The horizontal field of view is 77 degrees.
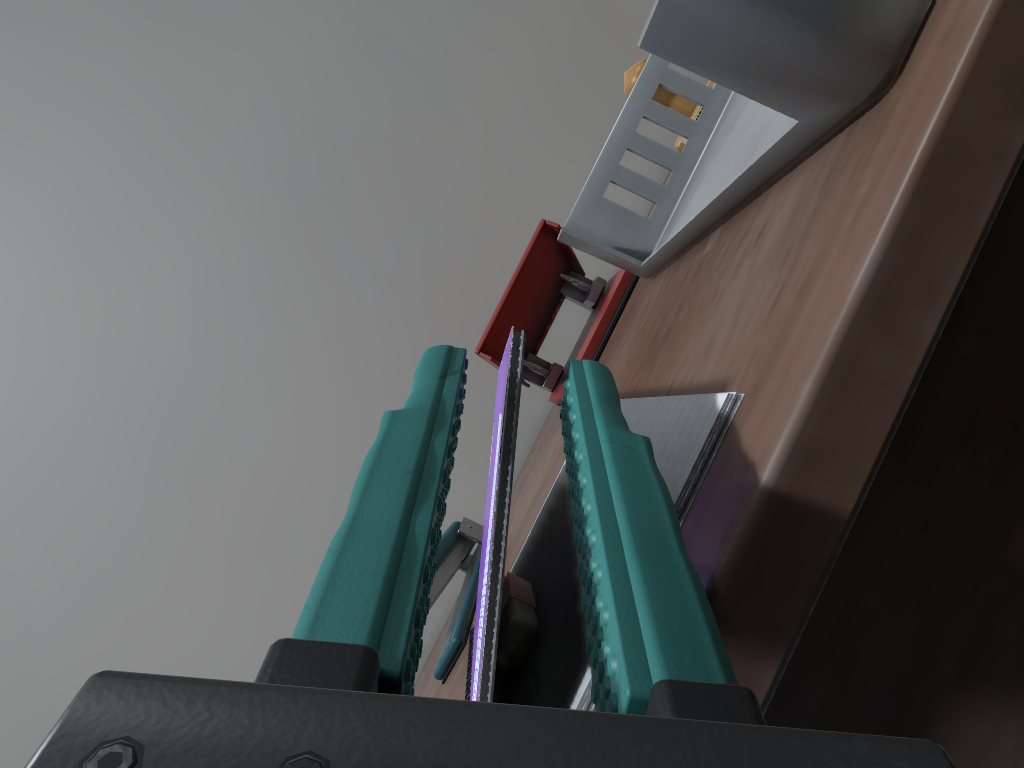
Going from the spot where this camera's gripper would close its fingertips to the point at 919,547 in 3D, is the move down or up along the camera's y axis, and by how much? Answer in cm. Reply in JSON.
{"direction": "down", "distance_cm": 3.7}

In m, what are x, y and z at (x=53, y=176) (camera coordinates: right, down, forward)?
(-0.460, -0.208, 0.641)

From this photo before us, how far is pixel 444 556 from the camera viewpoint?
499 millimetres

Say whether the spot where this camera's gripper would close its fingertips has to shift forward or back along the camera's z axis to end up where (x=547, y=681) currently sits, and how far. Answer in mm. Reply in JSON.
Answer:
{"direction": "forward", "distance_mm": 22}

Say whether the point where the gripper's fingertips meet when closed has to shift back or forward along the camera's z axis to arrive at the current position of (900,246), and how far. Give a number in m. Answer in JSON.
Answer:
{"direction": "back", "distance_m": 0.036}

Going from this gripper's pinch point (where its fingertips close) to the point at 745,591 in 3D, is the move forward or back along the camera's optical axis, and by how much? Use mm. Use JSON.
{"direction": "back", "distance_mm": 40}

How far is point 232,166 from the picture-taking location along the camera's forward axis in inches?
25.52

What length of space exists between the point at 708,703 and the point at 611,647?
0.052 ft

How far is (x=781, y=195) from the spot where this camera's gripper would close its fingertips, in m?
0.12

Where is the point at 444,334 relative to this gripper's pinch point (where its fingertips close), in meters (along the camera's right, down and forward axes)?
(-0.070, -0.050, 0.482)

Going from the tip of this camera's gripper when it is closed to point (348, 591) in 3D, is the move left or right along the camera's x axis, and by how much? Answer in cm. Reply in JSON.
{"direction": "left", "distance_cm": 2.2}

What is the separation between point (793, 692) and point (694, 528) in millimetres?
40

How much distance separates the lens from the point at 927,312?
0.13 metres

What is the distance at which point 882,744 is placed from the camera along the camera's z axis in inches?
2.37

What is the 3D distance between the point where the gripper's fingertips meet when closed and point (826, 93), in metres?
0.12

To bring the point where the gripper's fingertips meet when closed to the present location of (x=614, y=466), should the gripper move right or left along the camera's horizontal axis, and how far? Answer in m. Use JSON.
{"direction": "right", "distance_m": 0.018}

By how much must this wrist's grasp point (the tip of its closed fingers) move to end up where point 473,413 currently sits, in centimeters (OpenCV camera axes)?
(-4.0, 3.1, 48.0)

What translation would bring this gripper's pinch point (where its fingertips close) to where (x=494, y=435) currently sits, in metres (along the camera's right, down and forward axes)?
(-0.008, 0.023, 0.106)

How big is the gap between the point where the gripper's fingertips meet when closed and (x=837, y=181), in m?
0.10

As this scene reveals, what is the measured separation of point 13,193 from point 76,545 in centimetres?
35.7
